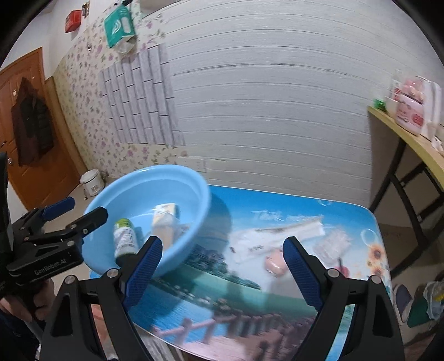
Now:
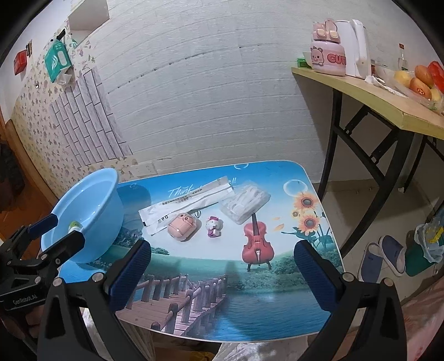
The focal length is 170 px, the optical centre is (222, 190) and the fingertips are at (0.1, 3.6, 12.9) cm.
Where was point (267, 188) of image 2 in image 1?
[349, 233]
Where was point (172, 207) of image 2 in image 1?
[267, 238]
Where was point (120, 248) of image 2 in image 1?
[192, 270]
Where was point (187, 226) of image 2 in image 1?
[285, 263]
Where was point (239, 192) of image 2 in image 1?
[330, 233]
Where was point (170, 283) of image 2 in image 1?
[261, 321]
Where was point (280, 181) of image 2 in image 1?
[358, 228]
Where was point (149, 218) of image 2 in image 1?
[239, 243]
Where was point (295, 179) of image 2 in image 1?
[369, 228]
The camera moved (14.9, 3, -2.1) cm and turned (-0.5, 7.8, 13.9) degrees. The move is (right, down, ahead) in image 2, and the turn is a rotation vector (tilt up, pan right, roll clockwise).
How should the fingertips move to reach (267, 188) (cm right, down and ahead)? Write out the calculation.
In image 1: (349, 233)
Lens distortion: too large to triangulate
Depth: about 32.8 cm
Right of the camera: about 8.9 cm
Down from the camera: about -0.3 cm
Offset = (right, down, depth) - fingertips = (8.9, -0.3, 32.8) - (0.1, 3.6, 12.9) = (8.8, -3.9, 19.9) cm
Would the fingertips close on that exact spot? no
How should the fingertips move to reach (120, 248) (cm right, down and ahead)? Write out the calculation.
In image 1: (192, 270)
Lens distortion: too large to triangulate
Depth: about 27.6 cm
Right of the camera: about -20.2 cm
Down from the camera: about 11.4 cm
Offset = (right, down, depth) - fingertips = (-20.2, 11.4, 27.6) - (0.1, 3.6, 12.9) = (-20.3, 7.8, 14.7) cm
Would the fingertips close on that exact spot? no
